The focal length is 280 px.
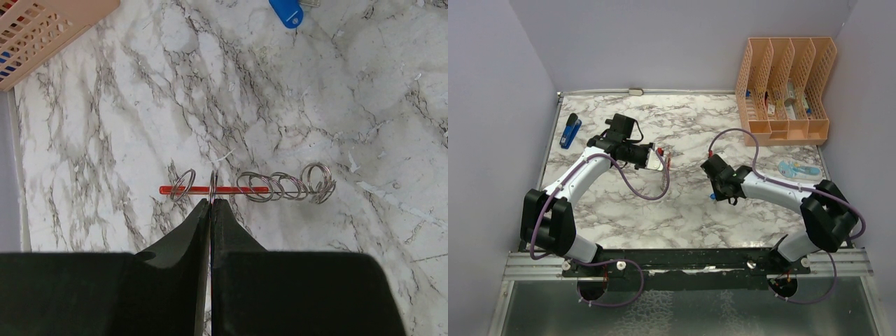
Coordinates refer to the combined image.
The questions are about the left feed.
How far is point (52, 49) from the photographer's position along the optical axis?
45.8 centimetres

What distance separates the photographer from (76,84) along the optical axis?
439mm

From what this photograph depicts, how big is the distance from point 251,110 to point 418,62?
0.159 metres

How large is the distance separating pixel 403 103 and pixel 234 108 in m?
0.166

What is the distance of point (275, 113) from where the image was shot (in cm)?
29.2

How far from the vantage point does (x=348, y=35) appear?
10.41 inches

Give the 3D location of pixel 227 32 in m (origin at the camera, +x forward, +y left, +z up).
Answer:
(0.323, -0.001, 0.164)

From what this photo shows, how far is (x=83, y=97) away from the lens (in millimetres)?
430

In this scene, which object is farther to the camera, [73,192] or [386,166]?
[73,192]

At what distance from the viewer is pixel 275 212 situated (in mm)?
287

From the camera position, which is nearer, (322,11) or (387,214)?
(387,214)

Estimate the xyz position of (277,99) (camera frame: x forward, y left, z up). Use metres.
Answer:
(0.292, -0.054, 0.077)

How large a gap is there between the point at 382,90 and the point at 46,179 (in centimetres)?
50.7

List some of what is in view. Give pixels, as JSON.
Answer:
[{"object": "keyring", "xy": [245, 190]}]

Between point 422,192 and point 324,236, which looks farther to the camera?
point 324,236

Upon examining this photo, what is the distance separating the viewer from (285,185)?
0.283 metres

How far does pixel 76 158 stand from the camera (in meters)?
0.430

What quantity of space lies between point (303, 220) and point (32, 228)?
1.516 ft
